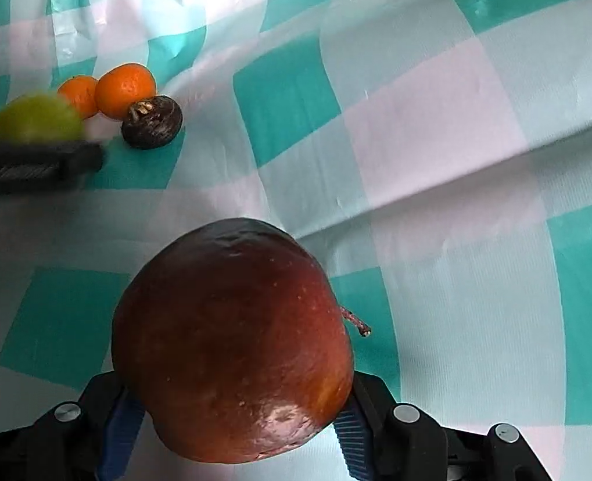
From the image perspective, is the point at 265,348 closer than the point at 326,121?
Yes

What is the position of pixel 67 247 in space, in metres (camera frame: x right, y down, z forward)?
(-0.110, 0.002, 0.149)

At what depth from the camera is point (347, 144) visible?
118 millimetres

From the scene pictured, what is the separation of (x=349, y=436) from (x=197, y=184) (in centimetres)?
13.7

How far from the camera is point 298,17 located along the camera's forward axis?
16.9 centimetres

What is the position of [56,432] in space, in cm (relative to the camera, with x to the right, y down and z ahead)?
(-4.9, 4.1, 5.5)

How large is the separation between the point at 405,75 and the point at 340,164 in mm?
38

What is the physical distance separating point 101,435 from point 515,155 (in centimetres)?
11.9

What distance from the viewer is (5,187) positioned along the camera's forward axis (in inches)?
3.81

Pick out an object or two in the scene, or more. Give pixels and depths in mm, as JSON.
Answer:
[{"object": "red apple", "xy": [234, 347], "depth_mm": 68}]

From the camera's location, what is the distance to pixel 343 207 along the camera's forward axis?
12.3 centimetres

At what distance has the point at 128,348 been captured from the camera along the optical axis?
2.92 inches

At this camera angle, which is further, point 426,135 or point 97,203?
point 97,203

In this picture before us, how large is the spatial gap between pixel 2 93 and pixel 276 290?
0.38m

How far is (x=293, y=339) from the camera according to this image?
0.07 m

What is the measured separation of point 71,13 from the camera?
22.9 centimetres

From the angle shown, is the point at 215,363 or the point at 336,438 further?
the point at 336,438

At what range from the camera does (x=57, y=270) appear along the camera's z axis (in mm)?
140
